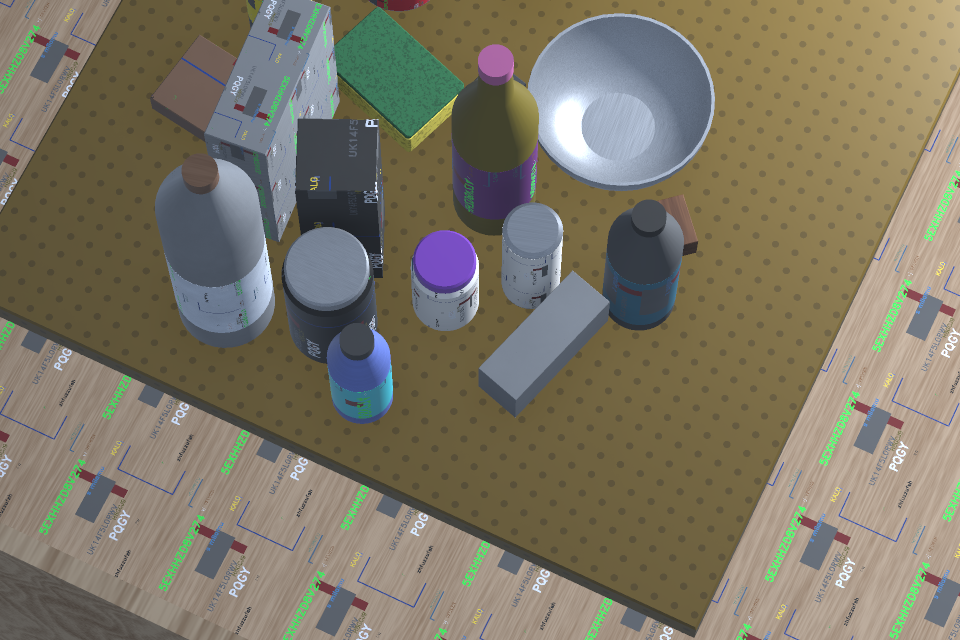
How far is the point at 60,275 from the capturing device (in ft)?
9.921

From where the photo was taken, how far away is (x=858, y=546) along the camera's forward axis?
12.455 ft

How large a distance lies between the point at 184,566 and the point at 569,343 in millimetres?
972

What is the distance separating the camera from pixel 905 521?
3.807 meters

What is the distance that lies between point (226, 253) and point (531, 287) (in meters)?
0.310

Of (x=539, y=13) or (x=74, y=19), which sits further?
(x=74, y=19)

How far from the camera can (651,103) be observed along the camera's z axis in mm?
3077

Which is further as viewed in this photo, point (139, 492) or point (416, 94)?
point (139, 492)

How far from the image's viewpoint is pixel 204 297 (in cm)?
288.0

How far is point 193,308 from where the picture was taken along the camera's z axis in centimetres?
292.1

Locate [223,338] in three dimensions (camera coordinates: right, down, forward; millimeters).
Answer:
(-230, 17, 2977)

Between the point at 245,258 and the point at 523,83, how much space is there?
36.7cm

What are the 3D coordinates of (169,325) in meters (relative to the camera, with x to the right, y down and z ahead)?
(-0.281, 0.005, 3.007)

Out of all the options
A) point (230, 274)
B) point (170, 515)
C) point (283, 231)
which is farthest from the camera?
point (170, 515)

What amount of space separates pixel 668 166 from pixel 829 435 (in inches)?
34.77

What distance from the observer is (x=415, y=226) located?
3.041 meters

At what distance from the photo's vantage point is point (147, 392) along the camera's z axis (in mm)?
3860
